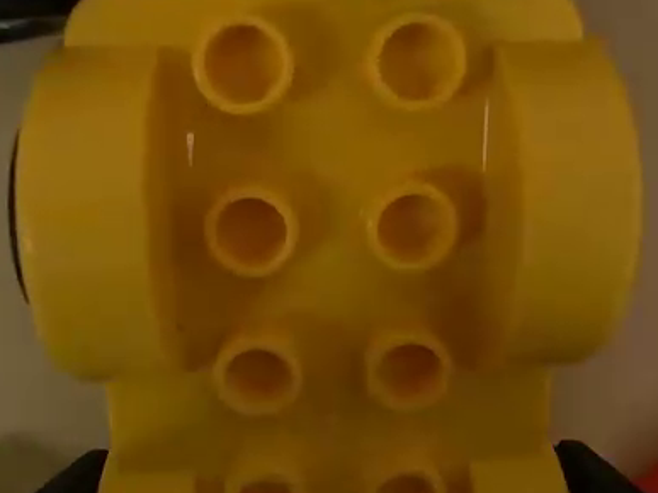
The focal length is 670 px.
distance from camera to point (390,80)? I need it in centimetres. 6.4 centimetres
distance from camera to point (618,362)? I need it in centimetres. 10.0 centimetres
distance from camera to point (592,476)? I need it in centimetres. 7.9 centimetres
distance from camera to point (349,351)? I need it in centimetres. 7.4 centimetres
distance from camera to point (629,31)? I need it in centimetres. 8.6 centimetres
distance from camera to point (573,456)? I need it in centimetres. 8.6 centimetres
